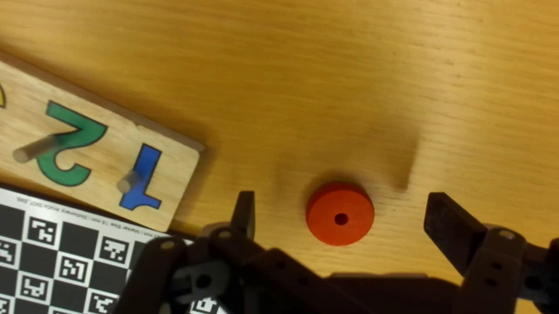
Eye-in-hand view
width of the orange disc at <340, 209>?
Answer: About 3.6 centimeters.
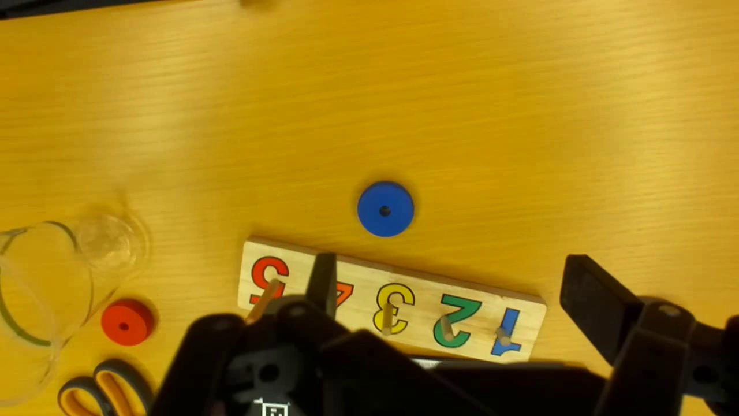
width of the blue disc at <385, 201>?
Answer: About 3.8 centimeters.
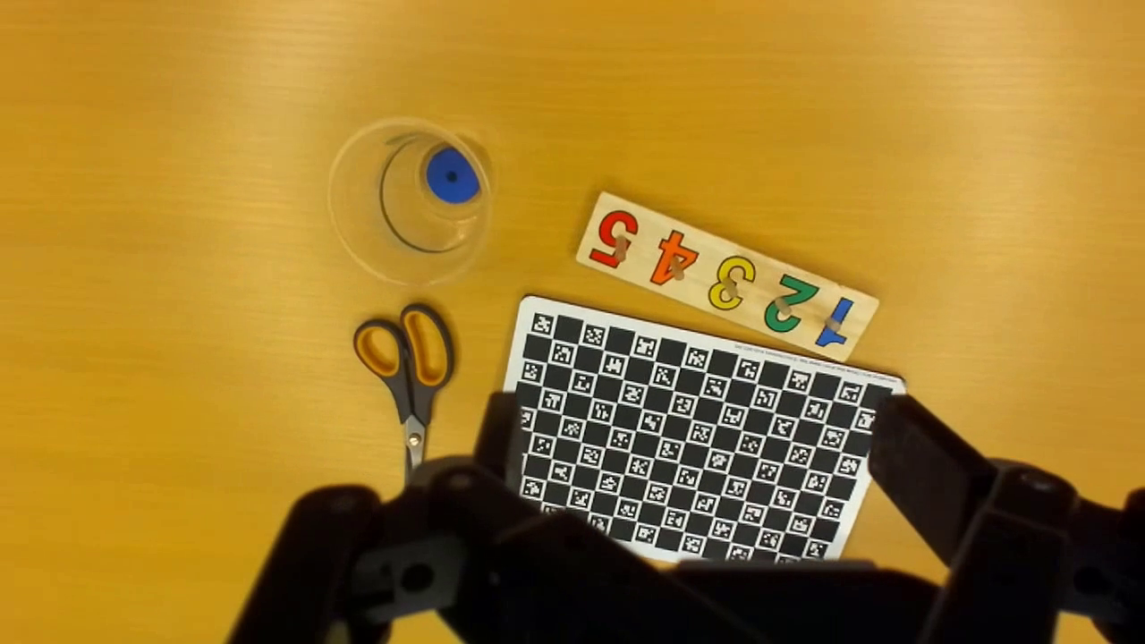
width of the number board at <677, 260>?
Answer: About 5.3 centimeters.
